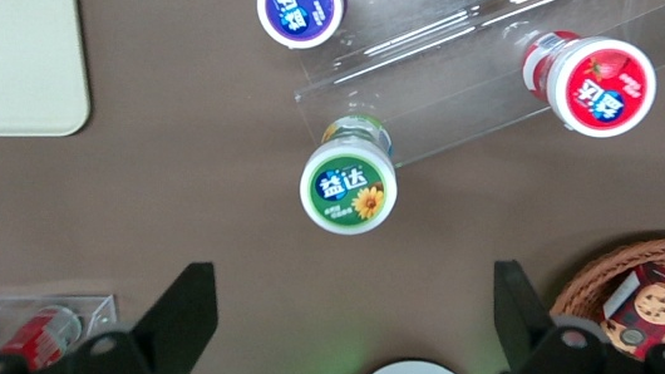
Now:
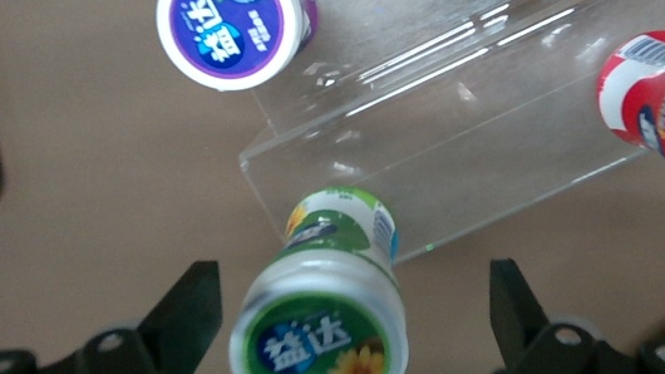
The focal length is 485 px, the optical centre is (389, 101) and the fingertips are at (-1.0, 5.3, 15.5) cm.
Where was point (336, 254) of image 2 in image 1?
[360, 139]
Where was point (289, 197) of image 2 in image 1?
[324, 120]
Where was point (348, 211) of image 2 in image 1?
[363, 127]
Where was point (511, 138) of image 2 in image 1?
[468, 92]
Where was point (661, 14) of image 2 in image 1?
[566, 21]
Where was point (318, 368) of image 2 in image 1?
[347, 197]
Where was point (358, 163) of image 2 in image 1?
[370, 101]
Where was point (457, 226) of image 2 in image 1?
[431, 147]
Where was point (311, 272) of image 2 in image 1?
[347, 146]
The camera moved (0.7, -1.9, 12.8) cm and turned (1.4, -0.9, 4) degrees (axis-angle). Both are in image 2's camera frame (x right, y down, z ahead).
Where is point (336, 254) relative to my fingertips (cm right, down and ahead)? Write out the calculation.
In image 1: (360, 139)
Lens distortion: small
With the camera's turn undone = (360, 139) rotated by (-1.4, 0.9, -4) degrees = (371, 153)
Shift in y = 153 - 254 = -101 px
Pixels from centre = 153 - 101 = 52 px
Depth = (focal length * move down - pixels from centre * move ahead) / shift = (485 * (-1.9) - 52 * 12.8) / (-101) = (-921.5 - 665.6) / (-101) = -1587.1 / (-101) = 15.7 cm
Right of the camera = (x - centre x) * depth / focal length = (336 - 389) * 15.7 / 485 = -1.7 cm
Down from the camera = (y - centre y) * depth / focal length = (254 - 101) * 15.7 / 485 = 5.0 cm
From the fingertips = (right, down, depth) - fingertips = (-1.7, 5.0, 15.7) - (-1.0, 5.3, 15.5) = (-0.7, -0.3, 0.2) cm
Between the fingers? yes
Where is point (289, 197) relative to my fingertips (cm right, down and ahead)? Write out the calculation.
In image 1: (324, 120)
Lens distortion: small
With the camera's turn undone = (324, 120) rotated by (-1.4, 0.9, -4) degrees = (334, 136)
Shift in y = 136 - 197 = -61 px
Pixels from centre = 136 - 101 = 35 px
Depth = (focal length * move down - pixels from centre * move ahead) / shift = (485 * (-1.9) - 35 * 12.8) / (-61) = (-921.5 - 448) / (-61) = -1369.5 / (-61) = 22.5 cm
Right of the camera = (x - centre x) * depth / focal length = (289 - 389) * 22.5 / 485 = -4.6 cm
Down from the camera = (y - centre y) * depth / focal length = (197 - 101) * 22.5 / 485 = 4.5 cm
From the fingertips = (right, down, depth) - fingertips = (-4.6, 4.5, 22.5) - (-1.0, 5.3, 15.5) = (-3.6, -0.8, 7.0) cm
Between the fingers? no
